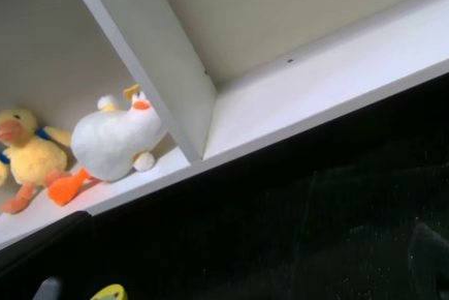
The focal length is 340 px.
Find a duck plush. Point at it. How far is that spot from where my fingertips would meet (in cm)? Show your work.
Where the fingertips would meet: at (258, 221), depth: about 9.9 cm
Duck plush: at (33, 156), depth: about 45.3 cm
Ahead = object depth - fingertip depth = 45.3 - 9.9 = 35.4 cm
Right of the fingertips: about -30.2 cm
Down from the fingertips: about 2.3 cm
Straight-line distance = sqrt(ahead^2 + right^2 + down^2) = sqrt(35.4^2 + (-30.2)^2 + 2.3^2) = 46.6 cm
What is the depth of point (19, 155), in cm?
45.2
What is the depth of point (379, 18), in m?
0.46
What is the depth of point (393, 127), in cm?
38.3
